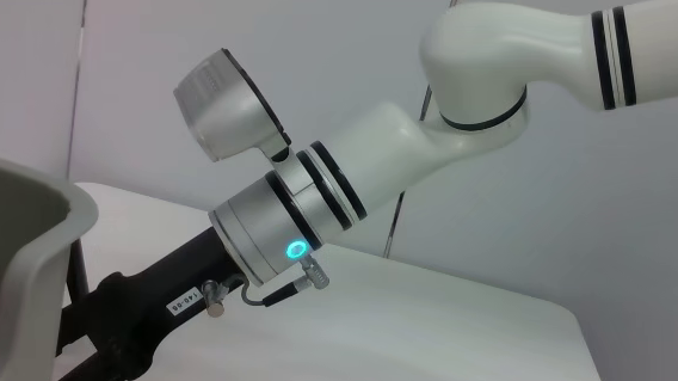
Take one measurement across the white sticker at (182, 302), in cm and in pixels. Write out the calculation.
True size ~ 2.0 cm
Edges: (170, 311), (199, 291)
Apparent size = sqrt((199 - 170)**2 + (311 - 291)**2) = 35 px
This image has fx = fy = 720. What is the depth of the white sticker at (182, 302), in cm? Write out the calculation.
Depth = focal length * true size / apparent size = 720 * 2.0 / 35 = 41.1 cm
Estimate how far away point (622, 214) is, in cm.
79.0
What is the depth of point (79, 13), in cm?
78.9
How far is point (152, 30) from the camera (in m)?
0.79
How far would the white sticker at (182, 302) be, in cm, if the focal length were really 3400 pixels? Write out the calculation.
Depth = focal length * true size / apparent size = 3400 * 2.0 / 35 = 194.3 cm
